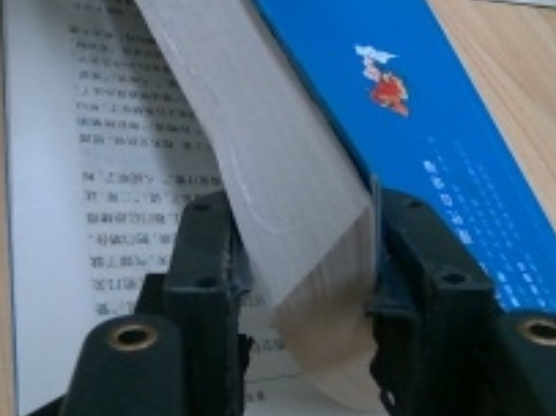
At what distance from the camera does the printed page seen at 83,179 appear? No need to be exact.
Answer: 173mm.
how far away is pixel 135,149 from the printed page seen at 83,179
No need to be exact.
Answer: 20mm.
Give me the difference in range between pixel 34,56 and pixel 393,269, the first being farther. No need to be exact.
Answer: 97mm.
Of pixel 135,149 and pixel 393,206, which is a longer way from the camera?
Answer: Pixel 135,149.
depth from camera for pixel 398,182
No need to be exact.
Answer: 181mm.
